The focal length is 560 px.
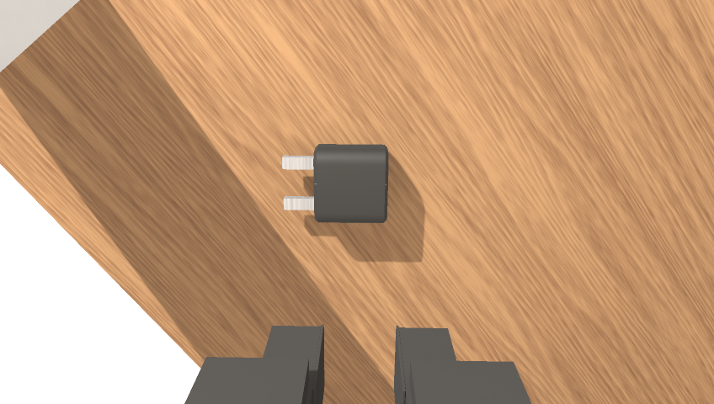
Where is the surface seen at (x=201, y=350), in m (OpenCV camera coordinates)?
(-0.093, 0.089, 0.334)

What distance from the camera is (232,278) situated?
1.046ft

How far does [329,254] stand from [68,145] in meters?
0.151

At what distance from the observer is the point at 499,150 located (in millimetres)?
294

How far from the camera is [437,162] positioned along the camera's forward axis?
0.296 meters

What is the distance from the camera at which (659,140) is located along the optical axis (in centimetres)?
29.2

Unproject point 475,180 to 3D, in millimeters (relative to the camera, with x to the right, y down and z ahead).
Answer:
(64, -12, 299)

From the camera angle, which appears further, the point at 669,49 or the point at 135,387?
the point at 135,387

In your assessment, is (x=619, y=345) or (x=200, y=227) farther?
(x=619, y=345)

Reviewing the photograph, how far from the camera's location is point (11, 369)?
0.339 m

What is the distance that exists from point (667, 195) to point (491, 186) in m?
0.096

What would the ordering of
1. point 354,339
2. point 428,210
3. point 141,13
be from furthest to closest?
1. point 354,339
2. point 428,210
3. point 141,13

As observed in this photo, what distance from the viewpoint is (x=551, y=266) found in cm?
31.5

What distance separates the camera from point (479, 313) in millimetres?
325

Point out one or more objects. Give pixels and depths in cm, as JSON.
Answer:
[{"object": "charger", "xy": [343, 183], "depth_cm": 27.6}]

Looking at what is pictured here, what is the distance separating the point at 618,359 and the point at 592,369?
0.016m

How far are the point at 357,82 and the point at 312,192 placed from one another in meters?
0.063

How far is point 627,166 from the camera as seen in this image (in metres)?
0.296
